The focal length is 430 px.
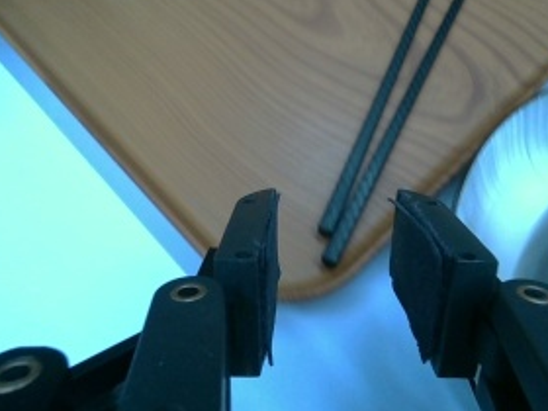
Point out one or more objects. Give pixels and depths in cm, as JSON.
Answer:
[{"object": "plate", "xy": [521, 151], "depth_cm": 15.4}, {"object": "chopsticks", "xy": [392, 134], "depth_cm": 17.9}]

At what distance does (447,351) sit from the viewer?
75 mm

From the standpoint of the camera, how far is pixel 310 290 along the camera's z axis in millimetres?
146

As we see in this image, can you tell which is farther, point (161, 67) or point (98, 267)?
point (161, 67)

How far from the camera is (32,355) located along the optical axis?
0.202ft

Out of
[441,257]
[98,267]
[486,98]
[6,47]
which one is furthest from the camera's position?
[6,47]

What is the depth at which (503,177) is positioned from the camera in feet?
0.496

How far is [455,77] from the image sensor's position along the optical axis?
0.191 metres

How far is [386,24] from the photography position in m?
0.206

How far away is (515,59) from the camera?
0.194 meters

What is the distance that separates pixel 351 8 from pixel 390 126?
0.237 feet

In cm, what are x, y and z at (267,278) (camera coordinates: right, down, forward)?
(-0.1, 1.4, 8.2)

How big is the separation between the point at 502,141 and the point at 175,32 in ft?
0.513

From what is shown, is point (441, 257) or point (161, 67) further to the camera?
point (161, 67)

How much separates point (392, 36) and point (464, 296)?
6.53 inches

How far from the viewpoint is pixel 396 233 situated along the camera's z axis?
0.320 ft

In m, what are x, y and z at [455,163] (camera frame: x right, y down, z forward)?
(0.075, -0.017, 0.172)

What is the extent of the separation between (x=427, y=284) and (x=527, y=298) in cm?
1.8
